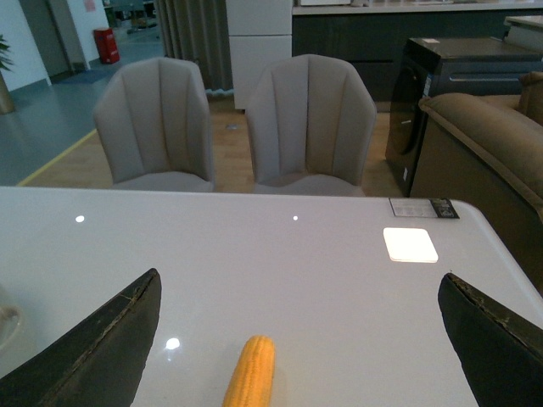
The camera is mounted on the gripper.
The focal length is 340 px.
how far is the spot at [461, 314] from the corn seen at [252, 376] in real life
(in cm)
32.9 cm
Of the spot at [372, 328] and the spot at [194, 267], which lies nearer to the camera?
the spot at [372, 328]
